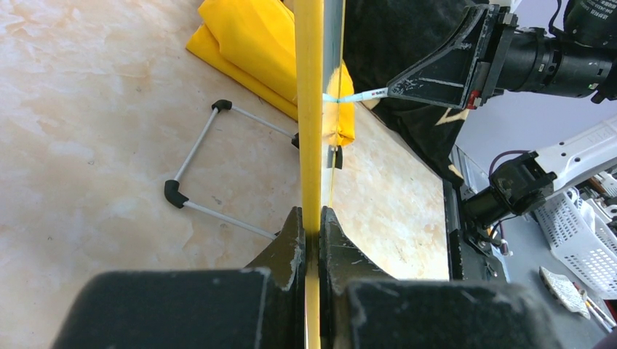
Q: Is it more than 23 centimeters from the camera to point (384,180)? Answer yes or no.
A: yes
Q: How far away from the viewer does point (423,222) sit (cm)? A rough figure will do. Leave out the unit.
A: 50
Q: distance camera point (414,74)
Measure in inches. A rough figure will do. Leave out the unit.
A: 13
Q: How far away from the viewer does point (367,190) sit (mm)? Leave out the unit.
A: 450
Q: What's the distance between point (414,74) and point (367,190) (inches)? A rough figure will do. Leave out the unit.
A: 7
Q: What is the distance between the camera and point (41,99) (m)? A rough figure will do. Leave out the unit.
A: 0.24
